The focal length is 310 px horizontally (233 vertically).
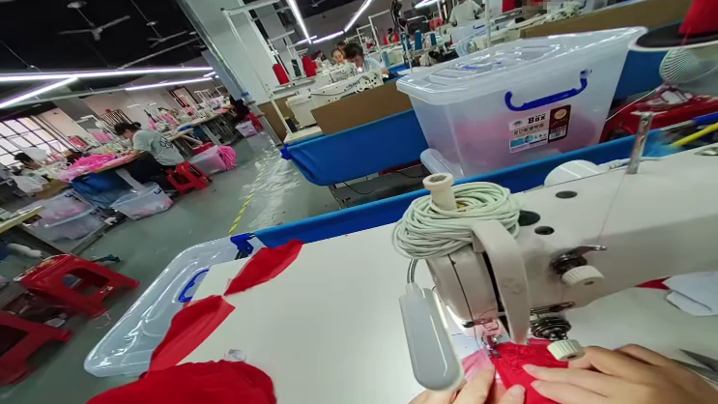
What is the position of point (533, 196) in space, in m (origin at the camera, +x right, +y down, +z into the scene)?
(0.110, -0.003, 0.194)

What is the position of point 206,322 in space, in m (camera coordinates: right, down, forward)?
(-0.246, 0.257, 0.465)

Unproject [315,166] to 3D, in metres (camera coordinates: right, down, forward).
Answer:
(-0.225, -0.228, 1.660)

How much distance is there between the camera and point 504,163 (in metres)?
0.823

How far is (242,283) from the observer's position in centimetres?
53.8

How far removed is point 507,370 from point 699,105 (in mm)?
2032

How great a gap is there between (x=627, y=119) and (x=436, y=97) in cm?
158.9

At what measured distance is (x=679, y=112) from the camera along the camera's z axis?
1473 mm

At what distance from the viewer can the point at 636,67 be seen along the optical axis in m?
2.090

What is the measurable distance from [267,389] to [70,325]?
2.997 meters

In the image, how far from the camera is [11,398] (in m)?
1.694

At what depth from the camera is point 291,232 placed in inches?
28.70

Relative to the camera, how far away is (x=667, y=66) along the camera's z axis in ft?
4.321

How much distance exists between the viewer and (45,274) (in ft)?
7.494

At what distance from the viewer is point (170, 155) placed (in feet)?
16.168

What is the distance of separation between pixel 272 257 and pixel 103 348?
1.717ft
